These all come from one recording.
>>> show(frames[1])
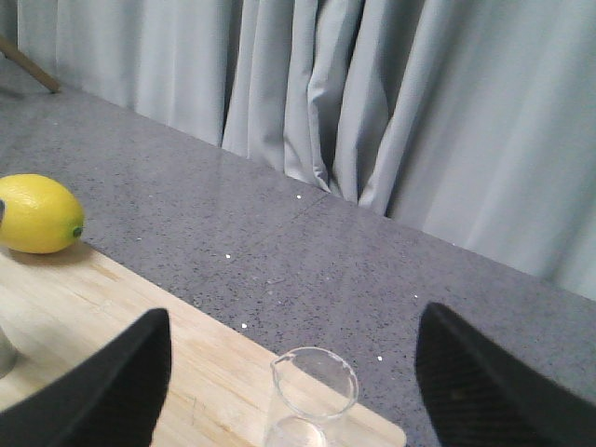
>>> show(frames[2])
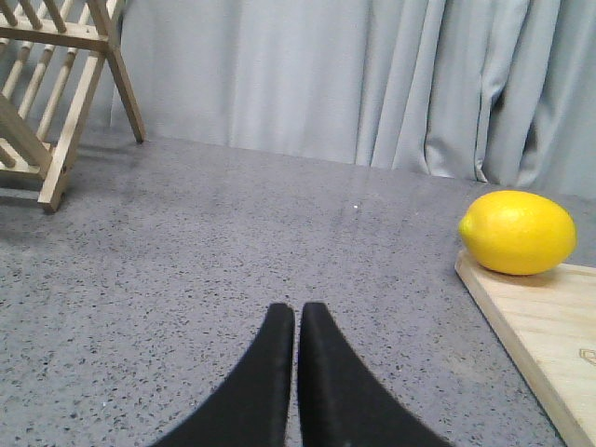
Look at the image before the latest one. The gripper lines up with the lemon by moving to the left.
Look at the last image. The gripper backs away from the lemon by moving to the left.
